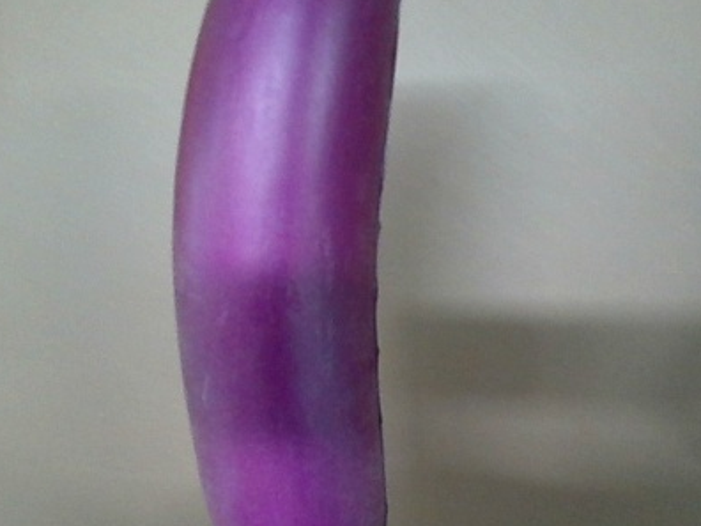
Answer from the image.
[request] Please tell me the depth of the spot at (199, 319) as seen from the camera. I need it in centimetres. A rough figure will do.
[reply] 12
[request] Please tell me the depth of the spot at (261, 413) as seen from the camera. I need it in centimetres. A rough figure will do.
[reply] 12
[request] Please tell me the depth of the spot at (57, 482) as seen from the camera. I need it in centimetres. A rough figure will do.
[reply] 27
